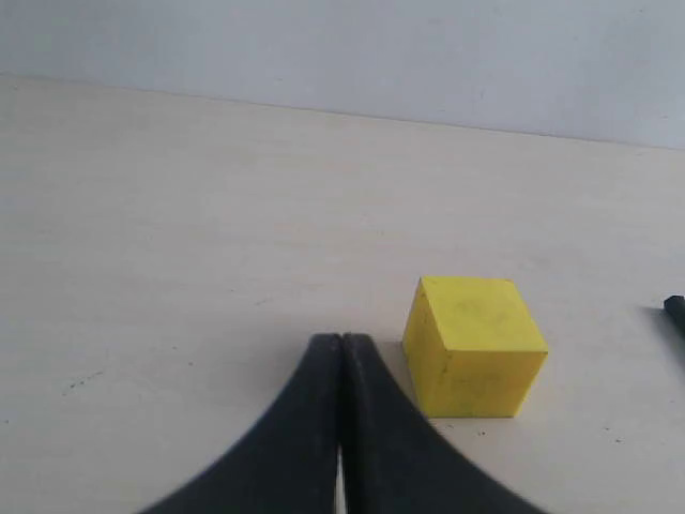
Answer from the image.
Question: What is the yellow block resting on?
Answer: The light-coloured tabletop

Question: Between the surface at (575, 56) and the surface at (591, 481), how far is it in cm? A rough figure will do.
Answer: approx. 48 centimeters

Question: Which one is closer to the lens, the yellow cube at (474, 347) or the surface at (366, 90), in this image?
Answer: the yellow cube at (474, 347)

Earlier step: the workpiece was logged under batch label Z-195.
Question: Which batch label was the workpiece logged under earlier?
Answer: Z-195

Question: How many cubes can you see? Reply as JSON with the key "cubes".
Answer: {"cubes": 1}

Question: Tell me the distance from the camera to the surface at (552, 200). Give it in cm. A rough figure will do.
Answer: approx. 53 centimeters

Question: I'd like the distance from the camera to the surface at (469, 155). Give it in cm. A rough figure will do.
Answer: approx. 60 centimeters

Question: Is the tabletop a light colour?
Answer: Yes, the tabletop is a pale, light colour.

